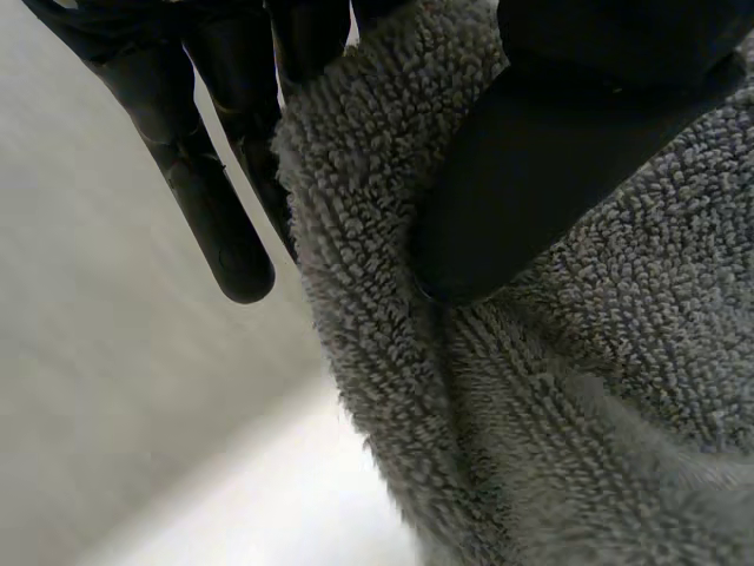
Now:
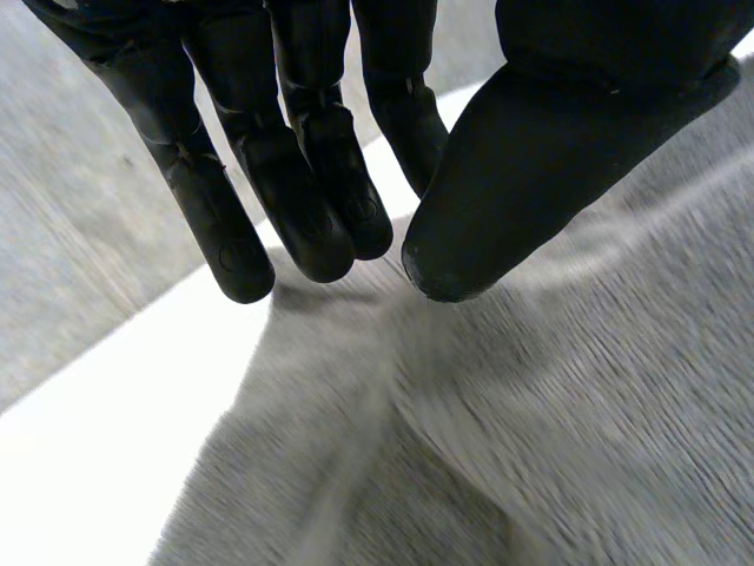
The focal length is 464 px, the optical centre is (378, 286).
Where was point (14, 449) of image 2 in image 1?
[250, 478]
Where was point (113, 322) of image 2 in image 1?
[305, 375]
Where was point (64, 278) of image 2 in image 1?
[274, 339]
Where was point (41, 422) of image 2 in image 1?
[265, 458]
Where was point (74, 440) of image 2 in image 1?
[301, 480]
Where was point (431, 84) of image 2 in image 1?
hidden
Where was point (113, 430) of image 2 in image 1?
[334, 478]
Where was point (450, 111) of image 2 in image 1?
hidden
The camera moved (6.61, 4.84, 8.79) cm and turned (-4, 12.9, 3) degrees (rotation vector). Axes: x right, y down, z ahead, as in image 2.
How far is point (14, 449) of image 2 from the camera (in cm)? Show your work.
Same point in image 1: (250, 478)
Lens distortion: small
With the camera's turn undone = (250, 478) rotated by (4, -12.9, -3) degrees = (144, 466)
Parallax in x = 144 - 14 = 130 px
Pixels from centre = 144 - 378 = -234 px
Depth = (focal length * move right - pixels from centre * move ahead) / parallax = (464 * 6.61 - (-234) * 8.79) / 130 = (3067.04 - (-2056.86)) / 130 = 5123.9 / 130 = 39.4 cm
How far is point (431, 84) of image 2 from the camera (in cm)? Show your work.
Same point in image 1: hidden, so can't triangulate
Depth by eye ~ 87.7 cm
